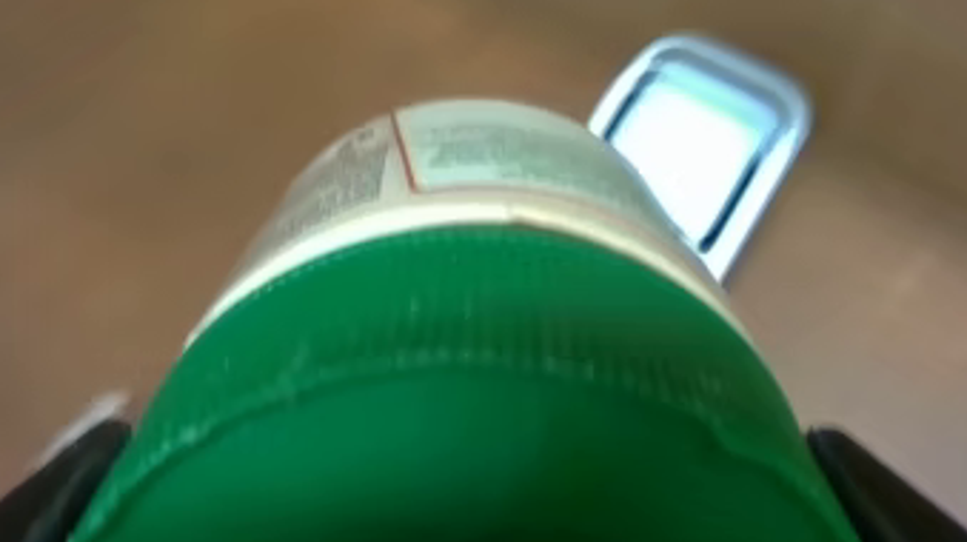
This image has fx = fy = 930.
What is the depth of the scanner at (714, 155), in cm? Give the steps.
Physical size ≈ 9.0 cm
Endpoints: (608, 92), (774, 191)
Size in the image = √((774 - 608)² + (191 - 92)²) = 193 px
Depth = focal length · physical size / size in the image = 930 · 9.0 / 193 = 43.4 cm
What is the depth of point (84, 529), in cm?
6.3
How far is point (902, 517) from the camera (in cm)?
7.2
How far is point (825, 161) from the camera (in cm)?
49.9
